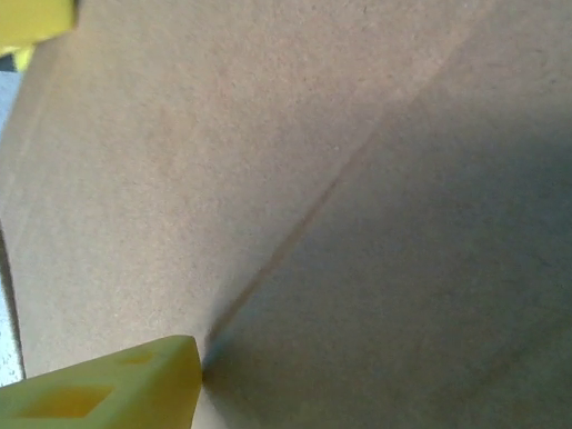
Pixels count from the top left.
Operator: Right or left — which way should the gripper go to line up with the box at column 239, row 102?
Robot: left
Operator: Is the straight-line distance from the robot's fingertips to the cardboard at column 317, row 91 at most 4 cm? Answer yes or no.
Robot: no
